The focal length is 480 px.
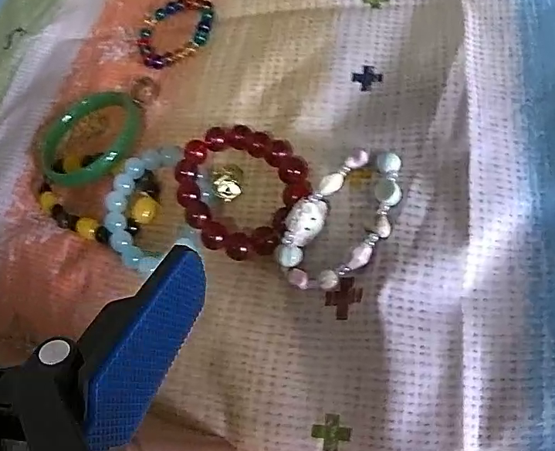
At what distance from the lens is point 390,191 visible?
0.207m

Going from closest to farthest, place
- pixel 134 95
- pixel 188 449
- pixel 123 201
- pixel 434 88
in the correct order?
pixel 188 449 < pixel 434 88 < pixel 123 201 < pixel 134 95

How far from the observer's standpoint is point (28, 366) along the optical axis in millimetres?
79

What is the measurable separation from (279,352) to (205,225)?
70 mm

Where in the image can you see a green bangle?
(91, 139)

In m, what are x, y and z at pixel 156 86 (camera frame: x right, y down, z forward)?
(-0.081, -0.085, 0.292)

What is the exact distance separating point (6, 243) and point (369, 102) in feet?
0.820

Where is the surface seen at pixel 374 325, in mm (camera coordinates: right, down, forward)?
(38, 42, 192)

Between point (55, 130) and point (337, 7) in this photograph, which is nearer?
point (337, 7)

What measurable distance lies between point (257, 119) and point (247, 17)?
0.081m

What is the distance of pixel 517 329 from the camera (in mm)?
173

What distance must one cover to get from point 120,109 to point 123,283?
0.117 metres

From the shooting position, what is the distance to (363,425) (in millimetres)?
177

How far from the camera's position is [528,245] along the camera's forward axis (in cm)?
18.3

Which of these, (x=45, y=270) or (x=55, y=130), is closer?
(x=45, y=270)

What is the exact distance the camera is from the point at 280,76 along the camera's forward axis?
0.843 ft

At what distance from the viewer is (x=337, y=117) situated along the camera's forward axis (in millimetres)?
236

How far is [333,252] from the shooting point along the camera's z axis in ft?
0.700
